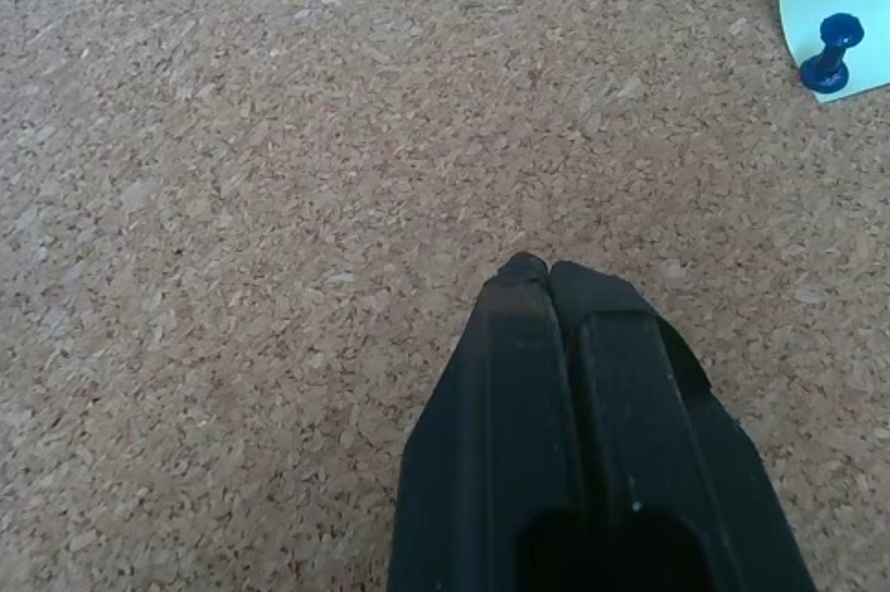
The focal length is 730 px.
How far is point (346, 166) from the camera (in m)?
0.123
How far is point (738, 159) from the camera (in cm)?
11.9
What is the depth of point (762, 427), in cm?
9.6
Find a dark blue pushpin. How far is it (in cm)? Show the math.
Position in the image: (822, 74)
Endpoints: (817, 90), (845, 14)
Size in pixels = sqrt((845 - 817)^2 + (90 - 14)^2) = 81 px
True size ≈ 1.3 cm
Depth = focal length * true size / size in pixels = 730 * 1.3 / 81 = 11.7 cm
